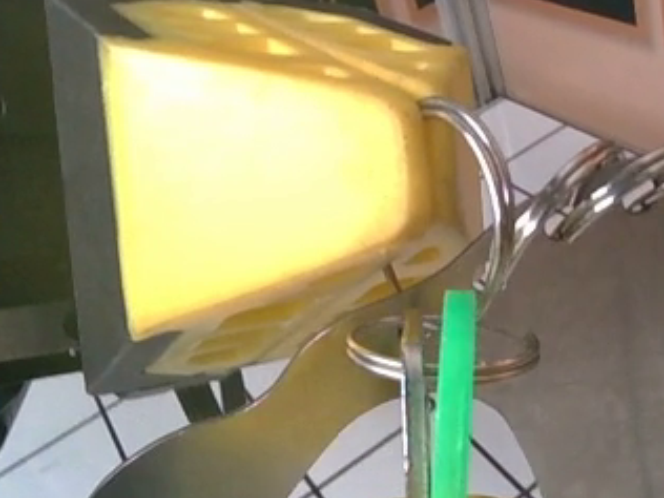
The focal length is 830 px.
Question: Work out whether the key at <454, 400> or point <59, 251> is the more distant one. Tell me briefly.
Answer: Point <59, 251> is more distant.

Question: Estimate, in the real 3D scene, the distance from point <419, 24> to the key at <454, 400>. In centimeters, please. Tell me briefly.
Answer: Just about 85.1 centimetres.

Question: how far apart point <59, 251> and point <339, 1>
In centimeters, please. Tell me briefly.
Answer: It's about 72.3 centimetres.

Question: Give the depth of point <305, 227> relative to the camera. In centimeters, please. Tell me briefly.
Answer: Around 8.7 centimetres.

